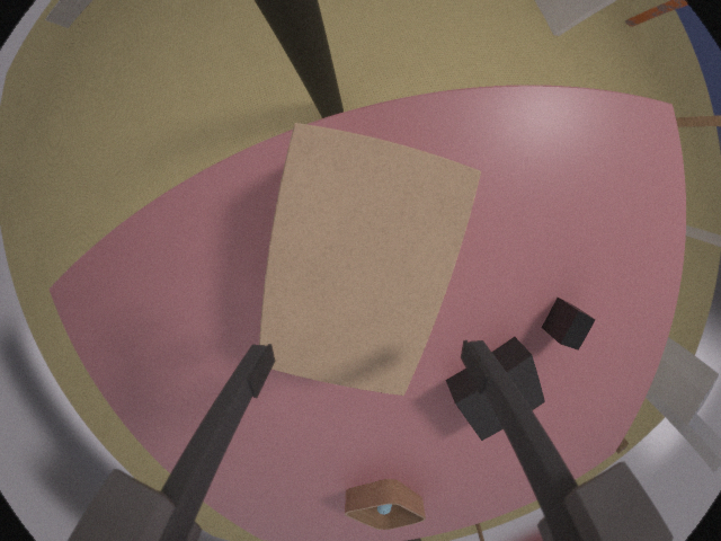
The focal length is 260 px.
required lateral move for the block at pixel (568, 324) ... right
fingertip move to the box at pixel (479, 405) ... 10 centimetres right, 10 centimetres down and 6 centimetres forward
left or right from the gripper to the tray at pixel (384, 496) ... right
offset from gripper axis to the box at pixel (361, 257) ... 0 centimetres left and 3 centimetres up
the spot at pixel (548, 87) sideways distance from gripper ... 15 centimetres right
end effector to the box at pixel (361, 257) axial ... 3 centimetres
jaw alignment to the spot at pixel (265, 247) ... 7 centimetres left and 3 centimetres up
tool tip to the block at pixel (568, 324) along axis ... 7 centimetres
